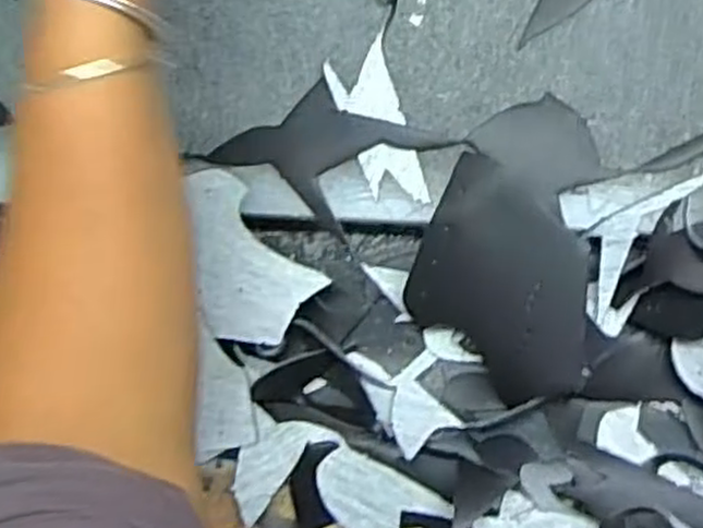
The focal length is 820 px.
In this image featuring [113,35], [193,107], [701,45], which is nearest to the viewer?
[113,35]

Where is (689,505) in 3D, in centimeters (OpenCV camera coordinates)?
(17.0, 12.2, 40.8)

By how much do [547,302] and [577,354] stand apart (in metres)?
0.031

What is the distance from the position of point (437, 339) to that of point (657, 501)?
144 mm

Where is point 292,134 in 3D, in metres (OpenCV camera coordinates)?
(-0.033, -0.073, 0.466)

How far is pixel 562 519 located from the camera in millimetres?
436

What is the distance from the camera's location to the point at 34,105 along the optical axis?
0.331 meters

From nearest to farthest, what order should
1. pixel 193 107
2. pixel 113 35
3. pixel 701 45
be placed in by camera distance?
pixel 113 35, pixel 701 45, pixel 193 107

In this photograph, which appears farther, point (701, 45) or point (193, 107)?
point (193, 107)

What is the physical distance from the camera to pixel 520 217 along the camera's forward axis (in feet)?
1.418

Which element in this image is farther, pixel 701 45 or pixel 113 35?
pixel 701 45

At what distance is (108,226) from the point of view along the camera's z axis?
1.094 feet

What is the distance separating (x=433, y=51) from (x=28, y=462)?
0.944ft

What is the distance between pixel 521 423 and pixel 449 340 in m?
0.061

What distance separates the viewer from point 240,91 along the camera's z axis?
1.545ft

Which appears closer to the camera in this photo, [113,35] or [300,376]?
[113,35]

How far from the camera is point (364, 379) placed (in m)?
0.472

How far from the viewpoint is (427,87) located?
450mm

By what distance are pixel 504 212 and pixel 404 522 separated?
17.8 centimetres

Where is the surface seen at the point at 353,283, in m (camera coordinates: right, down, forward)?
(0.001, 0.011, 0.486)

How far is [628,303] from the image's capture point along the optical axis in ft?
1.448

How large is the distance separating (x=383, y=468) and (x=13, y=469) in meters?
0.204

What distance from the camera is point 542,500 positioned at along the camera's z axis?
1.433 ft
